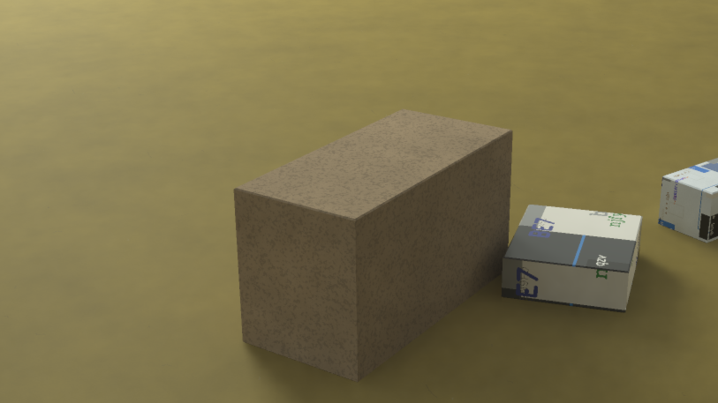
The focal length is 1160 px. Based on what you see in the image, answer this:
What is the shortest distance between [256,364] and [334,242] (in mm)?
92

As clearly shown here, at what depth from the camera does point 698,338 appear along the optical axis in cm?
65.5

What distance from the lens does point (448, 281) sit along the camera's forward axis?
67.6 cm

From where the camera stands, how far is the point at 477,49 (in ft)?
4.086

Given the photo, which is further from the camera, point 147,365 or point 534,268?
point 534,268

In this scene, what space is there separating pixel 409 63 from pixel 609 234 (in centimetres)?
51.4

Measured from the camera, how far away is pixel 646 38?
1279mm

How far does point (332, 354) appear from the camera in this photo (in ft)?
2.030

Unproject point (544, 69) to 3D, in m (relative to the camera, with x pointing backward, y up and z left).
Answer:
(-1.171, 0.133, -0.187)

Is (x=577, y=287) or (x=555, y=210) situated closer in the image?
(x=577, y=287)

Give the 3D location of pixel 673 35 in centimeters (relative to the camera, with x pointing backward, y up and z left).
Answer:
(-128.8, 18.4, -34.8)

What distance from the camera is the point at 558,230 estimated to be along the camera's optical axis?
2.395ft

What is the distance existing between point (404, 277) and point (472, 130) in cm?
12.0

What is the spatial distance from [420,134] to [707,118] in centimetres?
41.7

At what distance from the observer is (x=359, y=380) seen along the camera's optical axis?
61.5 centimetres

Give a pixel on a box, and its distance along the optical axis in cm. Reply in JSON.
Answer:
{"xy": [372, 239], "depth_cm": 59.7}

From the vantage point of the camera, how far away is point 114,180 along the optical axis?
2.950 ft

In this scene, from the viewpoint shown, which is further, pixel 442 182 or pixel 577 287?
pixel 577 287
